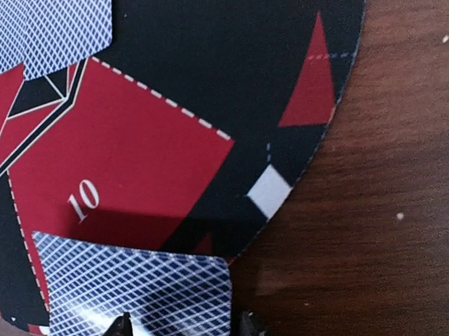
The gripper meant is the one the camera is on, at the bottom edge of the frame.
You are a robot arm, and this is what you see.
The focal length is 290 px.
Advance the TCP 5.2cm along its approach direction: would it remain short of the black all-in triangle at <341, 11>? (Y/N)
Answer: N.
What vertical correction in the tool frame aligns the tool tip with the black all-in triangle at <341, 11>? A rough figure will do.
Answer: Up 10cm.
